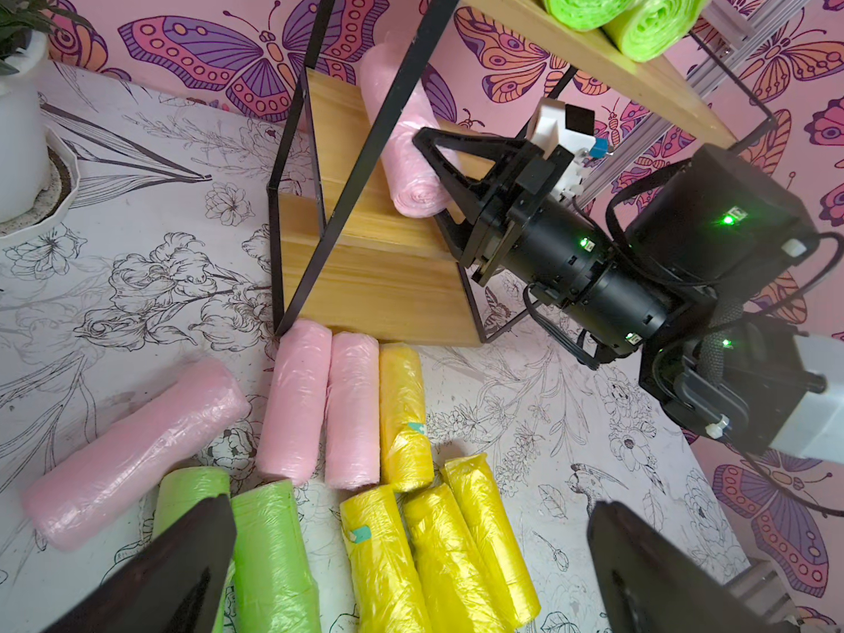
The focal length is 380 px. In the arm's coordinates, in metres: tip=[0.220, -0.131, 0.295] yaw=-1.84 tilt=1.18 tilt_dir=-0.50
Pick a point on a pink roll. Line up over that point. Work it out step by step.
Pink roll: pixel (413, 169)
Spot straight below the gripper: (250, 582)
Gap right in the picture ≈ 0.030 m
Gap up in the picture ≈ 0.227 m
Picture right, in the arm's axes = (cos(yaw), sin(yaw)) = (cos(-1.84), sin(-1.84)) = (-0.266, -0.964)
Picture up, in the arm's axes = (-sin(yaw), cos(yaw)) = (0.964, -0.266)
Move = gap right * picture right + gap up * picture up = 0.030 * (-0.266, -0.964) + 0.227 * (0.964, -0.266) = (0.211, -0.089) m
Target = tip + move = (0.220, -0.131) + (0.211, -0.089) = (0.431, -0.220) m
Length of the move = sqrt(0.211^2 + (-0.089)^2) = 0.229 m
Lined up before moving (within 0.02 m)? 0.229 >= 0.02, so no
